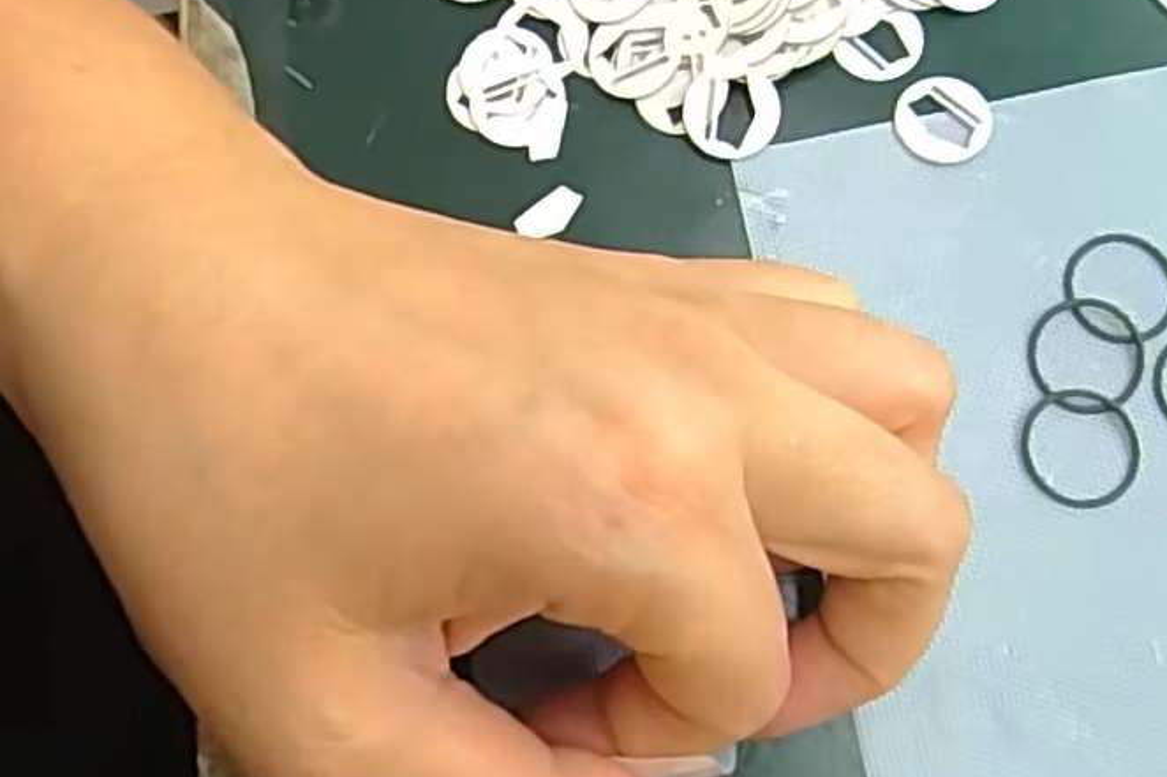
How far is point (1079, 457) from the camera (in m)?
0.194
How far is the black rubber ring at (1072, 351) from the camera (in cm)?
20.1
